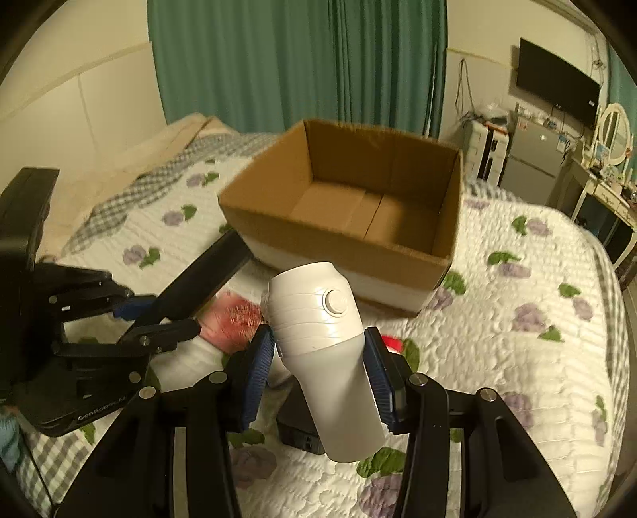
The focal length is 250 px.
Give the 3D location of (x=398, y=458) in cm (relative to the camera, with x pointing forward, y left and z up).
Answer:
(13.8, -6.1, -14.5)

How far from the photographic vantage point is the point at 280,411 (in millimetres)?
154

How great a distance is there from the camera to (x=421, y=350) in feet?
0.690

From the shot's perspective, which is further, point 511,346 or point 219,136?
point 219,136

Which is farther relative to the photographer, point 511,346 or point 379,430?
point 511,346

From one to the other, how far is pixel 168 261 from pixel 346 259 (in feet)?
0.850

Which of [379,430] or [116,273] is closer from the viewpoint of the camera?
[379,430]

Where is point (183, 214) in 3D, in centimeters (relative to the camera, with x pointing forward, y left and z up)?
(36.2, 22.8, 8.9)

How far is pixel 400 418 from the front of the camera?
63mm

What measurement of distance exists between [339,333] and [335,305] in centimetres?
1.2

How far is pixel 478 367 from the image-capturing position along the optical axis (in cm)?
16.5

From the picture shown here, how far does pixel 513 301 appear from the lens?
0.195 meters

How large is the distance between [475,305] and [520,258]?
120 mm

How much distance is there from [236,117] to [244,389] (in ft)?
4.725

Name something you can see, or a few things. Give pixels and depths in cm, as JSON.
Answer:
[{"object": "white dryer", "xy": [319, 319], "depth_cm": 9.9}]

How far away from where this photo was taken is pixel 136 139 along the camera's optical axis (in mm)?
648

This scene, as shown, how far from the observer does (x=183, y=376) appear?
19.4 cm

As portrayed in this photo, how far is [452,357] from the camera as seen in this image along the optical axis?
0.187 metres
